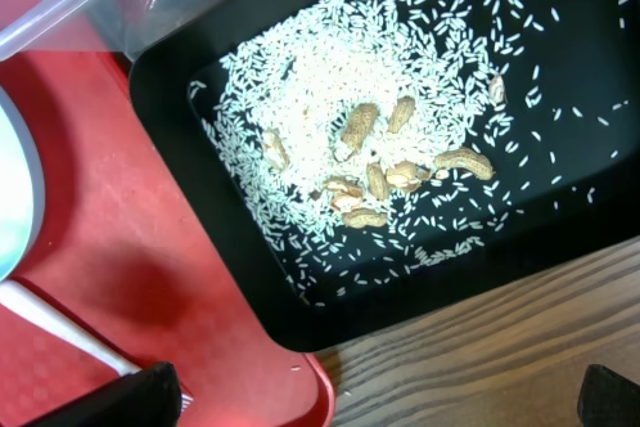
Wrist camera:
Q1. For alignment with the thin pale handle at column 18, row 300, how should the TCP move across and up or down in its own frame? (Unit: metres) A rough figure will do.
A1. Aligning the claw with the thin pale handle at column 18, row 300 in the tool frame takes 0.26 metres left and 0.10 metres down.

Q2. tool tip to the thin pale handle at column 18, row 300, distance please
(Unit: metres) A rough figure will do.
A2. Around 0.32 metres to the thin pale handle at column 18, row 300.

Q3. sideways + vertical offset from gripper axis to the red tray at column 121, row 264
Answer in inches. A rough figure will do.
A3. Aligning the claw with the red tray at column 121, row 264 in the gripper's own frame takes 7 inches left and 3 inches down.

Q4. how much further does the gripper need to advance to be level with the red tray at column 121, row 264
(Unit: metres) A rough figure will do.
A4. Estimated 0.18 metres.

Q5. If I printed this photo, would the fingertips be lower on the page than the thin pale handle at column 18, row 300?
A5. Yes.

